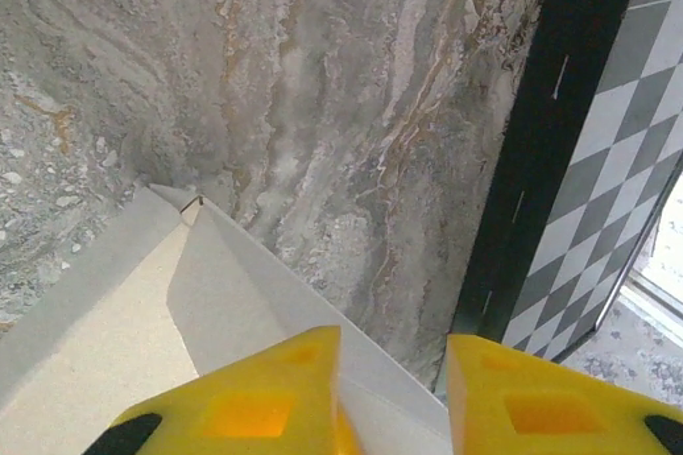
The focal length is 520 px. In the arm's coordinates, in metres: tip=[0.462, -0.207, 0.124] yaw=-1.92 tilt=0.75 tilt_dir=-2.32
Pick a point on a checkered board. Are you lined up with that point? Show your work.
Checkered board: at (671, 52)
Spot straight below the gripper: (163, 101)
Gap right in the picture: about 0.234 m
Gap up in the picture: about -0.049 m, after correcting for the viewing angle (in raw pixels, the point is above the landing spot)
Picture right, in the arm's axes = (cos(yaw), sin(yaw)) = (cos(-1.92), sin(-1.92)) = (-0.342, -0.940)
Picture up, in the arm's axes = (-sin(yaw), cos(yaw)) = (0.940, -0.342)
Move = gap right * picture right + gap up * picture up = 0.234 * (-0.342, -0.940) + (-0.049) * (0.940, -0.342) = (-0.126, -0.203) m
Goal = tip + move = (0.462, -0.207) + (-0.126, -0.203) = (0.336, -0.410) m
Distance to move = sqrt((-0.126)^2 + (-0.203)^2) = 0.239 m
Lined up (within 0.02 m)? 0.239 >= 0.02, so no
